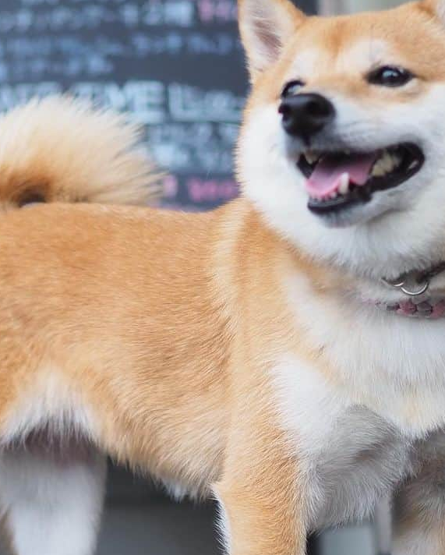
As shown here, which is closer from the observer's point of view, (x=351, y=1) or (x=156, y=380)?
(x=156, y=380)

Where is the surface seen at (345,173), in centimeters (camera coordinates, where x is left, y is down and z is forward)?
(-20, -17, 208)

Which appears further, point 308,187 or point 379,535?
point 379,535

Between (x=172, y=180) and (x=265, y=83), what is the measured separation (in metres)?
1.59

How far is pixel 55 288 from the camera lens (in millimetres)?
2624

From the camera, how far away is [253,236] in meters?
2.43

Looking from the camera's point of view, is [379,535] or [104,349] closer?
[104,349]

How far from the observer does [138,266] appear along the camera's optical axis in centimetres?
260

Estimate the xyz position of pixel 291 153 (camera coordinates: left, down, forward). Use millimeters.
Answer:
(-117, -209, 2097)

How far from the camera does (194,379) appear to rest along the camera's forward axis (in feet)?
8.09

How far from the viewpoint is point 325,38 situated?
7.37 feet

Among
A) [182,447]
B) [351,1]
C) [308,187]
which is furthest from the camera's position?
[351,1]

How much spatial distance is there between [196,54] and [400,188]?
210 centimetres

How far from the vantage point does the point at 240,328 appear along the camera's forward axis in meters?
2.36

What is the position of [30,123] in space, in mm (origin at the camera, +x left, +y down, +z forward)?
(448, -359, 2879)

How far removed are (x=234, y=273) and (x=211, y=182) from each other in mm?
1564

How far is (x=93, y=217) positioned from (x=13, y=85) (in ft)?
4.41

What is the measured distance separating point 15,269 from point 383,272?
0.89 meters

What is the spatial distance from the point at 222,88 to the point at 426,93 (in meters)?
2.00

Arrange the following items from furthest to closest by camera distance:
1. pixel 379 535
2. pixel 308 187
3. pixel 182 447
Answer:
pixel 379 535 → pixel 182 447 → pixel 308 187

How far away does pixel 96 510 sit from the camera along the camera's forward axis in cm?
291

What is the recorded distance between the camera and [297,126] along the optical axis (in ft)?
6.65

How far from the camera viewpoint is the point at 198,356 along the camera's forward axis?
8.10ft
